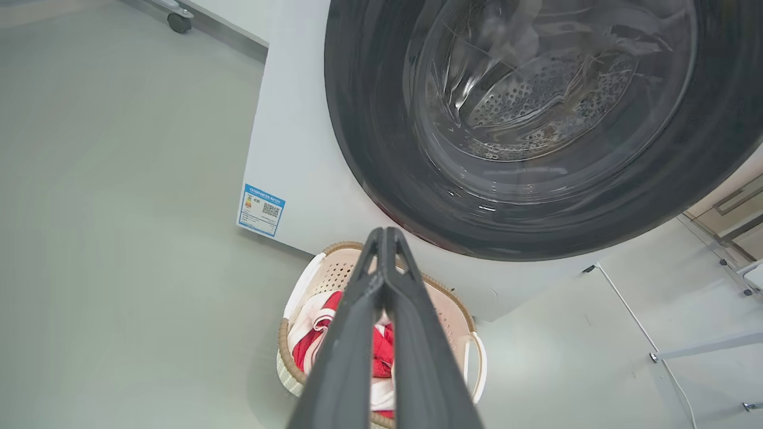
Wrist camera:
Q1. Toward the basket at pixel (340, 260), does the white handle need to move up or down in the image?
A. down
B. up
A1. B

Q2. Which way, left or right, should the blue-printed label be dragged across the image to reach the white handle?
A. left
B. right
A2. B

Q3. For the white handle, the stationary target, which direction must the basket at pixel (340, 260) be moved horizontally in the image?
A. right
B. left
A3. A

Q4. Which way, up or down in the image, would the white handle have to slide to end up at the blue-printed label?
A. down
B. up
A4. B

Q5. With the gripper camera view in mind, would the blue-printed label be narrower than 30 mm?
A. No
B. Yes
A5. A

